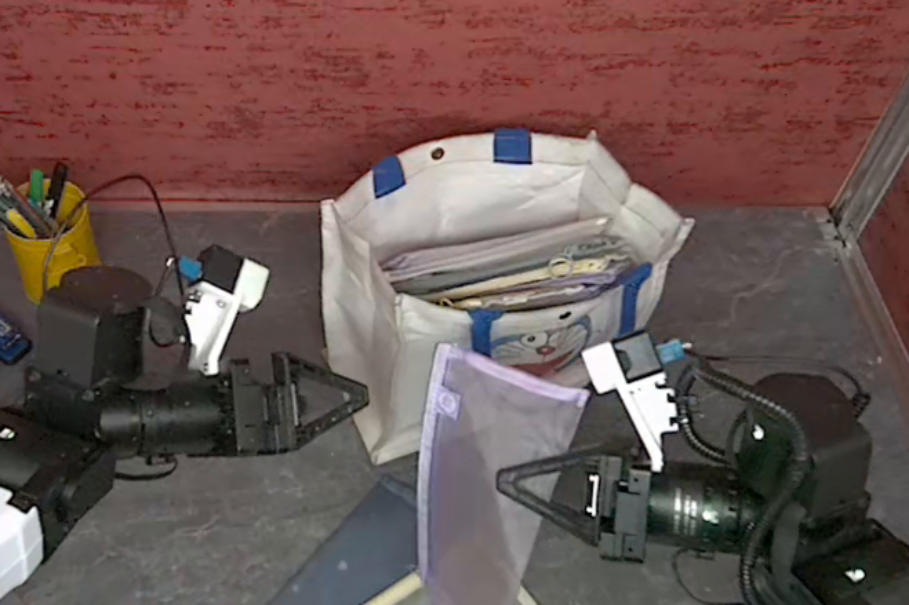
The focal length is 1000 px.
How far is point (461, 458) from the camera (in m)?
0.738
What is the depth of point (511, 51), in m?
1.081
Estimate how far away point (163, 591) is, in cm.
92.1
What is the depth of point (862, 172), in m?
1.200
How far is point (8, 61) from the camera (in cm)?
109.9
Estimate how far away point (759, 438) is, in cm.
58.6
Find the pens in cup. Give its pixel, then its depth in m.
(29, 210), 1.050 m
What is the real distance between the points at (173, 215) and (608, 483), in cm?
71.9
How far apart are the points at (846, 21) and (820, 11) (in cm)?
3.7
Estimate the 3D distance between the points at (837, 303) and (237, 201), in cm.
72.7
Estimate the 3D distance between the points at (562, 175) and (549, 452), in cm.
39.5
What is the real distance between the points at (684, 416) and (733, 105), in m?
0.610
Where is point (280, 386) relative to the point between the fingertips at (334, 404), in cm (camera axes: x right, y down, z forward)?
-3.5, -2.1, -9.2
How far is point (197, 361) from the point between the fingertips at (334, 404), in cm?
11.1
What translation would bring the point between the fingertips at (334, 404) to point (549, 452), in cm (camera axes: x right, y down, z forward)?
14.8, 2.8, -4.8
